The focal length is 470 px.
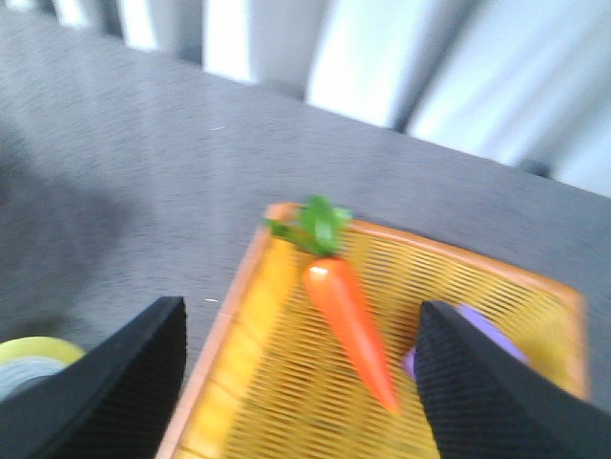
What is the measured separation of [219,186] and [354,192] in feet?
0.494

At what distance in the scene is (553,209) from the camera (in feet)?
1.802

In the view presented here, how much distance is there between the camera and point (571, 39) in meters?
0.424

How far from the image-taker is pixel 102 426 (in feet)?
0.230

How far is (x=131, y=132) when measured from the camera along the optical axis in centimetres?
52.2

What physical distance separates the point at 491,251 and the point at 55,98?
1.660ft

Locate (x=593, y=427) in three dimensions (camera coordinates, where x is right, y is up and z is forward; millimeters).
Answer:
(40, -29, 65)

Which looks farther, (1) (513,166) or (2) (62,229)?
(1) (513,166)

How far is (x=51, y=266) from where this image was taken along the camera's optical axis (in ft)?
1.429

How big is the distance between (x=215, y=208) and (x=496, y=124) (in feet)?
1.081

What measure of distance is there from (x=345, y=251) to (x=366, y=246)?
0.78 inches

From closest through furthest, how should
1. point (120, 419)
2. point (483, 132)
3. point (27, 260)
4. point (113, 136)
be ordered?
point (120, 419) < point (27, 260) < point (113, 136) < point (483, 132)

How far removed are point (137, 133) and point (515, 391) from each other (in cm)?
51.2

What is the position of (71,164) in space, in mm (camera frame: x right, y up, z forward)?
(-238, 55, 488)

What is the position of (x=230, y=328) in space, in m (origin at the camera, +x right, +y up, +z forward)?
(-0.054, -0.083, 0.356)

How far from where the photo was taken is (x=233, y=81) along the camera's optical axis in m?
0.583

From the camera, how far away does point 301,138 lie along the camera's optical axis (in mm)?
557

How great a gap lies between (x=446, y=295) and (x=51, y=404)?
1.361ft

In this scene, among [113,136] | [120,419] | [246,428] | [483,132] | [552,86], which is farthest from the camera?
[483,132]

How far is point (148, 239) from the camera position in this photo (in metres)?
0.465

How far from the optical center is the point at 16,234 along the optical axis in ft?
1.453

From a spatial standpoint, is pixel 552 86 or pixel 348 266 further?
pixel 552 86
